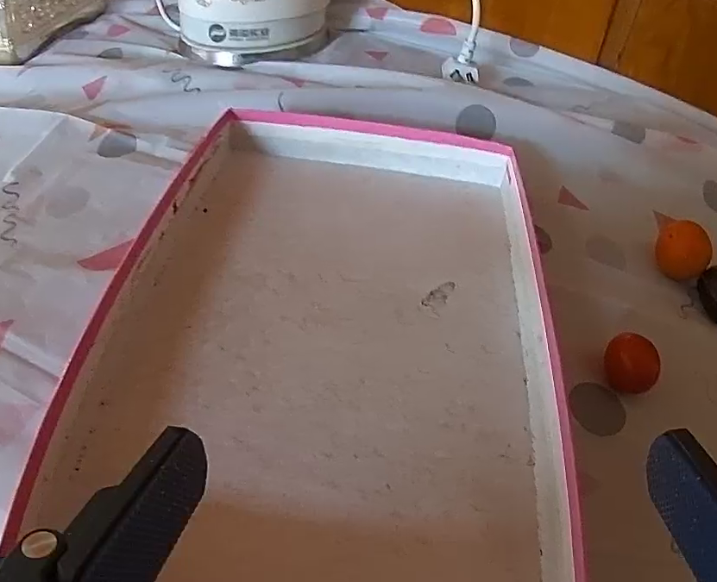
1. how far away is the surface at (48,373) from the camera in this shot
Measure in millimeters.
roughly 212 millimeters
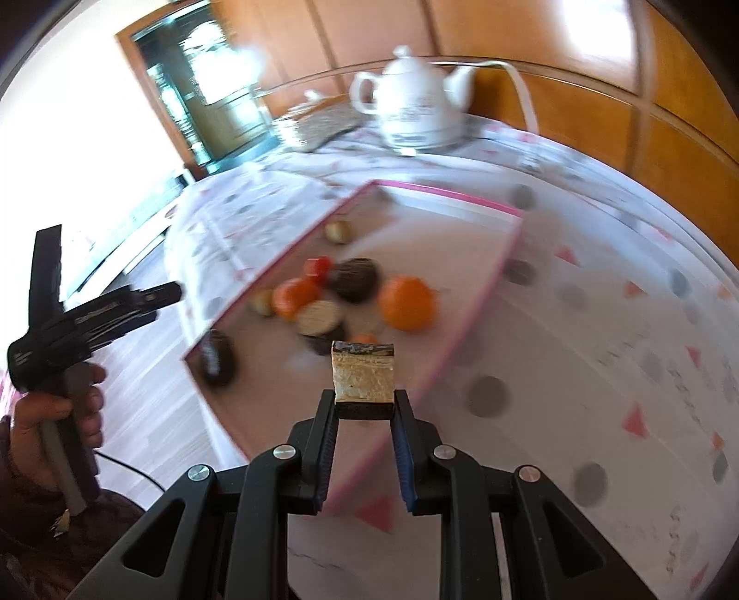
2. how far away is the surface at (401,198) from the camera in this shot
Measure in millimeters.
roughly 314 millimeters
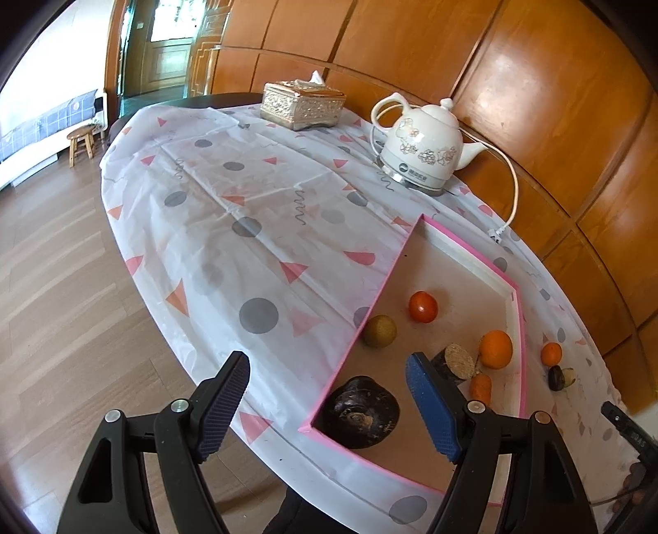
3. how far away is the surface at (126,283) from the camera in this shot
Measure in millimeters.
roughly 688 millimeters
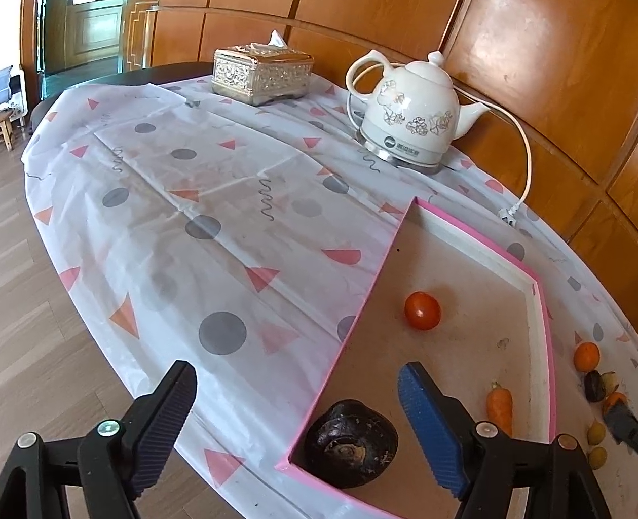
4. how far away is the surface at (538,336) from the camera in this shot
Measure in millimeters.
roughly 254 millimeters
